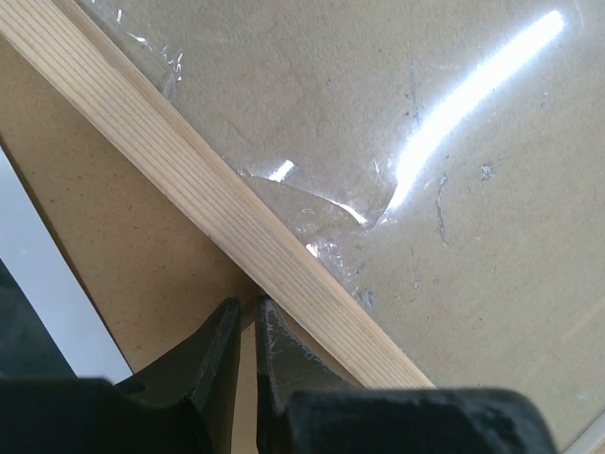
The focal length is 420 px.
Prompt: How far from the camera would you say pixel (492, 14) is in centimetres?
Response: 16.1 cm

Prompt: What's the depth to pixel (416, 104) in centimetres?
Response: 15.9 cm

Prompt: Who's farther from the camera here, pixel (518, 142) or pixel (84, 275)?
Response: pixel (518, 142)

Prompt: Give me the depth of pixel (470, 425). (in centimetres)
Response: 3.2 cm

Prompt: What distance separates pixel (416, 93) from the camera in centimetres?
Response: 15.8 cm

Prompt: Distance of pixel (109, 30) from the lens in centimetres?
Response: 12.0 cm

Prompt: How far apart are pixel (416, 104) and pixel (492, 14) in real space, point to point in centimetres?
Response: 4.4 cm

